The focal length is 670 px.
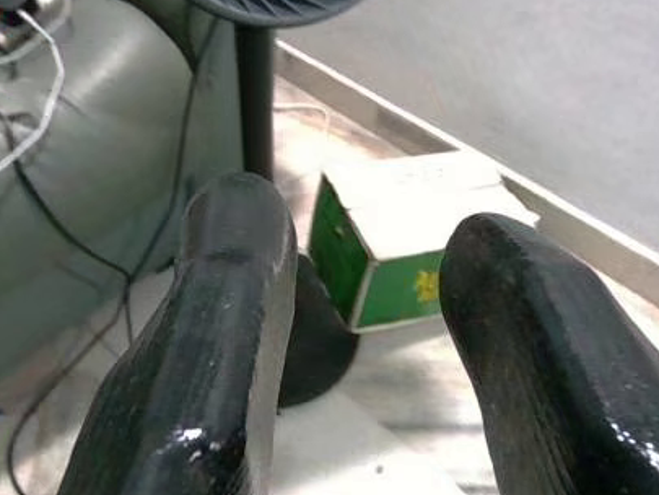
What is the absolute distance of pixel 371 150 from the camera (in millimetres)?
1368

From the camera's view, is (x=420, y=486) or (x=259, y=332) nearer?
(x=259, y=332)

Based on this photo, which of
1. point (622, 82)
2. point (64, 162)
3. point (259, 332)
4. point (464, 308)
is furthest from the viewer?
point (622, 82)

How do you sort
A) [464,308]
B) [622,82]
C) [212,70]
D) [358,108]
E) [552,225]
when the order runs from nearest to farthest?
1. [464,308]
2. [212,70]
3. [622,82]
4. [552,225]
5. [358,108]

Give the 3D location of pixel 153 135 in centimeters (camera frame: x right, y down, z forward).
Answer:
(-20.7, -13.1, 77.0)

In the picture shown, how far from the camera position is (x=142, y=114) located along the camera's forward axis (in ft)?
2.481

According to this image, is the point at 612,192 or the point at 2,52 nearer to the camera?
the point at 2,52

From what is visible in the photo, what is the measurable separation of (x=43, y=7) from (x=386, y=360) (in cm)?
68.6

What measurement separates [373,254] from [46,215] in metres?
0.422

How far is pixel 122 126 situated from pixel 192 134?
94mm

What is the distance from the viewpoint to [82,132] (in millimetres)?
715

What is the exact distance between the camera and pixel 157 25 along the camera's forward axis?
0.793 meters

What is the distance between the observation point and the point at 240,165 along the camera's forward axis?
926 millimetres

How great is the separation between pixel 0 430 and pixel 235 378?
3.282 ft

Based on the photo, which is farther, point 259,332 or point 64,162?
point 64,162

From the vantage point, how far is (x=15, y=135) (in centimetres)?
68.0

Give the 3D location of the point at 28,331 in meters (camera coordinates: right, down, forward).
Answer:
(-0.370, 0.103, 0.819)

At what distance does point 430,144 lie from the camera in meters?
1.298

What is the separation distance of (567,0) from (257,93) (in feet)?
1.780

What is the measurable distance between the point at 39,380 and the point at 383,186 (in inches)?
22.83

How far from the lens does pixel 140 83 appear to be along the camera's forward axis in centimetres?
75.5

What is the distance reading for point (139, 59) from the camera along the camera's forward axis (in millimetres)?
760

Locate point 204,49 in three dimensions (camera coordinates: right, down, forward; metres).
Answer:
(-0.157, -0.246, 0.808)
